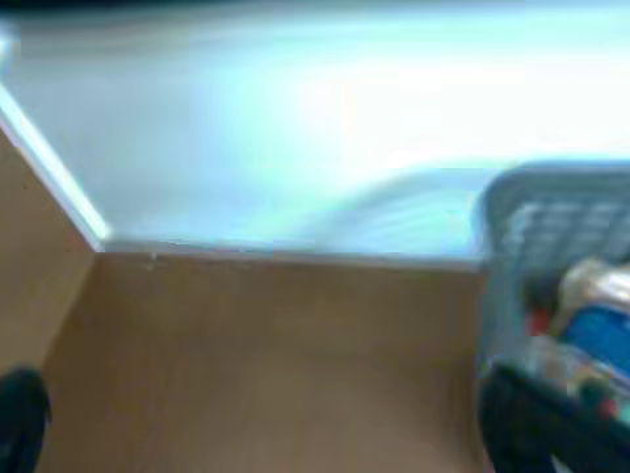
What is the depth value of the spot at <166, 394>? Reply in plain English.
The depth of the spot at <166, 394> is 59.2 centimetres.
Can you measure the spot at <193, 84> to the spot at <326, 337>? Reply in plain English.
The spot at <326, 337> lies at a distance from the spot at <193, 84> of about 39.0 centimetres.
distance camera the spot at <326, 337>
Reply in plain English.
The distance between the camera and the spot at <326, 337> comes out to 63.2 centimetres.
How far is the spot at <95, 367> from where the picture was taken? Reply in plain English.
Seen from the camera, the spot at <95, 367> lies at a depth of 62.4 centimetres.
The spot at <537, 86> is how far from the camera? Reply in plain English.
The depth of the spot at <537, 86> is 45.0 centimetres.
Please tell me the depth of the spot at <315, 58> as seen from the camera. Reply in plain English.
Along the camera's viewing axis, the spot at <315, 58> is 45.2 centimetres out.
